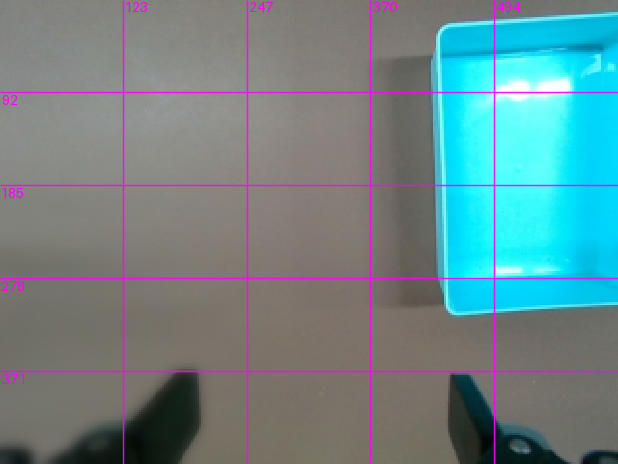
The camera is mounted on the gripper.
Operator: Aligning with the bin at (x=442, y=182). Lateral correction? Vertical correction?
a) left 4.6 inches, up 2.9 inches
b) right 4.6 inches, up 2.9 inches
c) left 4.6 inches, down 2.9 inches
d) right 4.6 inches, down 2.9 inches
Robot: b) right 4.6 inches, up 2.9 inches
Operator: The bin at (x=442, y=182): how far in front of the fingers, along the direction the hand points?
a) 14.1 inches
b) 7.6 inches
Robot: a) 14.1 inches
